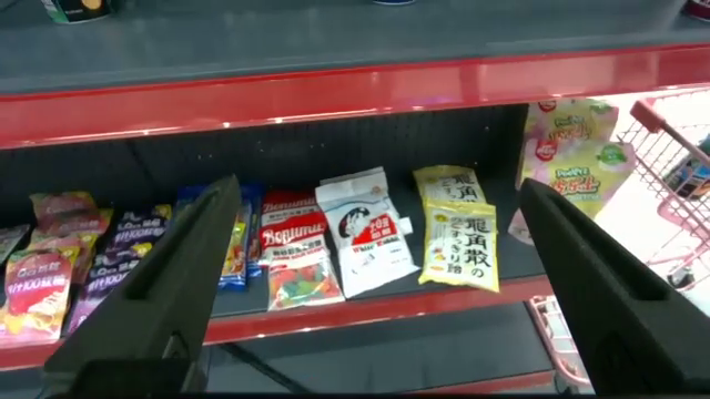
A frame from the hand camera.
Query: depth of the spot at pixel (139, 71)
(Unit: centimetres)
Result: The spot at pixel (139, 71) sits about 30 cm away.
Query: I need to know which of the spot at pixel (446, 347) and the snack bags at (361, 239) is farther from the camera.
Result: The spot at pixel (446, 347), by depth.
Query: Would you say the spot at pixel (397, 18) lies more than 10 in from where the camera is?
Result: Yes
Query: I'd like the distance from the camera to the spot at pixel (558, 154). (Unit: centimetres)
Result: Approximately 59 cm.
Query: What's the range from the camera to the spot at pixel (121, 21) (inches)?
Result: Maybe 15 in.
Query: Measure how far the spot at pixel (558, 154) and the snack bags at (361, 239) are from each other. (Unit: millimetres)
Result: ~356 mm
